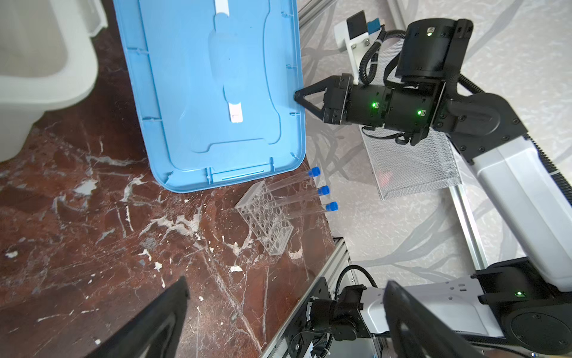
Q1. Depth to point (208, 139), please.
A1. 28.7 centimeters

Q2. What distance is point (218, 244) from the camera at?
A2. 35.3 centimeters

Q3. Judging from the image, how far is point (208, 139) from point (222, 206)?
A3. 13.7 centimeters

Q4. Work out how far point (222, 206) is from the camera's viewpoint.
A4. 37.8 centimeters

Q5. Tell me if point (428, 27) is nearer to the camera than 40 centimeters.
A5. yes

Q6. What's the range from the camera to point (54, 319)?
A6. 19.5 centimeters

